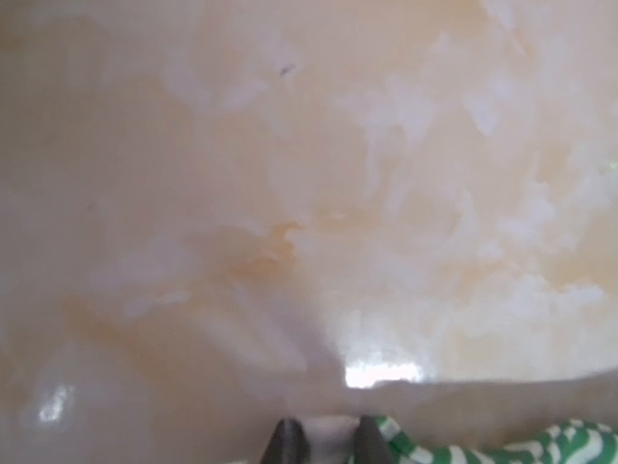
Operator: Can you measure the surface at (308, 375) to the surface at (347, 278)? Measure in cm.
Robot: I get 2.3 cm.
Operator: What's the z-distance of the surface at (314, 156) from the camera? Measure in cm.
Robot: Maybe 8.1 cm.
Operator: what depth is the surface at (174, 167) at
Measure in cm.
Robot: That's 7.5 cm.
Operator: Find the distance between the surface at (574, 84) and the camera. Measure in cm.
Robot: Somewhere near 9.2 cm.
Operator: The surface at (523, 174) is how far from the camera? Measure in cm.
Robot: Looks like 9.5 cm.
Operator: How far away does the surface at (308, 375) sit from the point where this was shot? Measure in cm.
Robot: Looks like 9.5 cm.
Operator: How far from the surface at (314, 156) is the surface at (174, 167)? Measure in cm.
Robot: Roughly 2.7 cm in a straight line.
